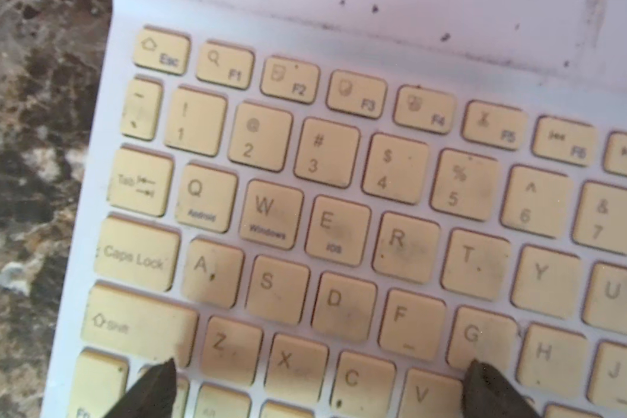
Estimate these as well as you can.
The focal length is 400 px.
the Shift key located at (x=141, y=326) span:
29 mm
the Shift key located at (x=141, y=326) span across:
15 mm
the yellow keyboard located at (x=363, y=213) ↔ the Shift key located at (x=141, y=326) distance:
62 mm
